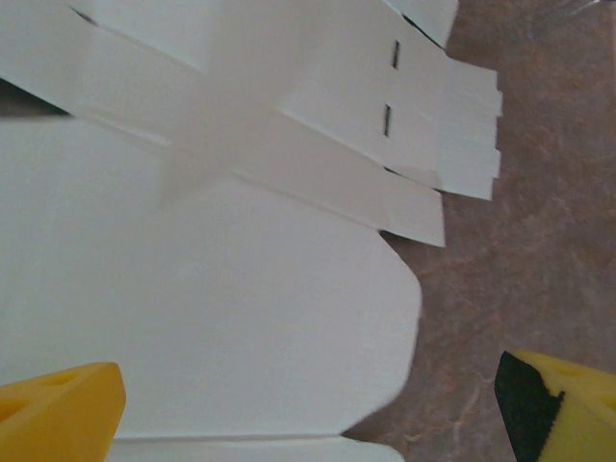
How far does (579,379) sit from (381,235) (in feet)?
0.469

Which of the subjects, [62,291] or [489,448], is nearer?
[62,291]

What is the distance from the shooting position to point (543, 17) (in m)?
0.361

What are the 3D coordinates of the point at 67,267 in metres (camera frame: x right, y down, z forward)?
(-0.079, 0.012, 0.125)

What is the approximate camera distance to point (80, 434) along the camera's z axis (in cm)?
8.0

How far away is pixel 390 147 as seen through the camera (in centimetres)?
22.0

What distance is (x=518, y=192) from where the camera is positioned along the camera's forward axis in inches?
11.91

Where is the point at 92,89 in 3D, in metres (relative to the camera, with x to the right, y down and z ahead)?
(-0.075, -0.051, 0.134)

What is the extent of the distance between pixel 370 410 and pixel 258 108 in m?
0.160

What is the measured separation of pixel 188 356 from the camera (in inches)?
5.71

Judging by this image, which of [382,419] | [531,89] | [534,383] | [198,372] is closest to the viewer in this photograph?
[534,383]

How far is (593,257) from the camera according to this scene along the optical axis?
1.243ft

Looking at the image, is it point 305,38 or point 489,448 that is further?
point 489,448

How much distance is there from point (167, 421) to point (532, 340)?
10.94 inches

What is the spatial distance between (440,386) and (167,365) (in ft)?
0.539

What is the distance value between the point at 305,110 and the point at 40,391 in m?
0.155

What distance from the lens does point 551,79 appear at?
359mm

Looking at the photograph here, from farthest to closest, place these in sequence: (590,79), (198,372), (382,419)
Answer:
1. (590,79)
2. (382,419)
3. (198,372)

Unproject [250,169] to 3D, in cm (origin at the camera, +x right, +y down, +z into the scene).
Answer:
(-2.3, -2.7, 16.7)

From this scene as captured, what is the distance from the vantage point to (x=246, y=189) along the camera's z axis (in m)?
0.165

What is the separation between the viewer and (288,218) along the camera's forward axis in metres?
0.176

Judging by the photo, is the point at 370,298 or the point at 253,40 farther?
the point at 370,298

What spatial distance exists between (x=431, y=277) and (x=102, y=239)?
18.1 centimetres
